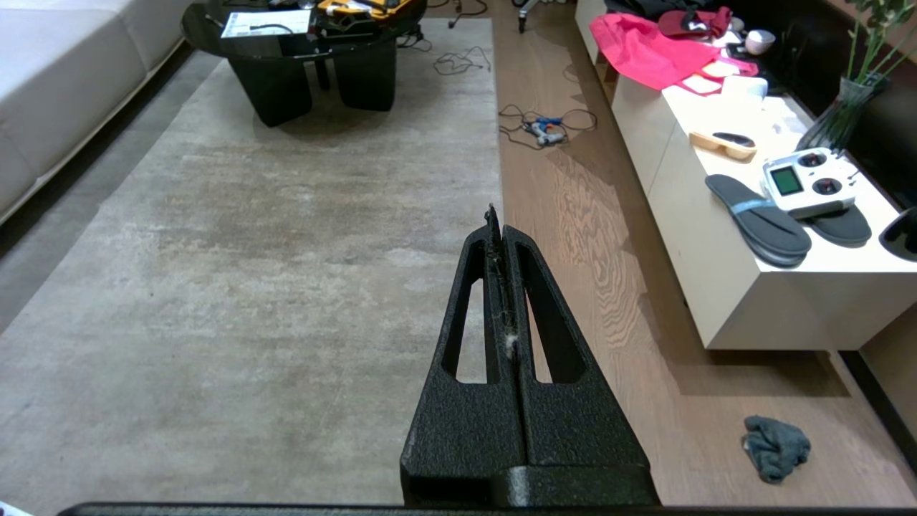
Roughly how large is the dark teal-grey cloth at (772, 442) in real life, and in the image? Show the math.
Real size: about 11.8 cm
Edge pixels: (751, 459), (793, 426)
Apparent size = sqrt((793 - 751)^2 + (459 - 426)^2) = 53 px
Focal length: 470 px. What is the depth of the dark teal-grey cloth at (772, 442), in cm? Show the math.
Depth = focal length * real size / apparent size = 470 * 11.8 / 53 = 104.6 cm
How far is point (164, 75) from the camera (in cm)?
226.3
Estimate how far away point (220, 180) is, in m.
1.722
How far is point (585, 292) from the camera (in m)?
1.374
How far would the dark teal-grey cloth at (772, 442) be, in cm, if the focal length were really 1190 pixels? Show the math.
Depth = focal length * real size / apparent size = 1190 * 11.8 / 53 = 264.9 cm
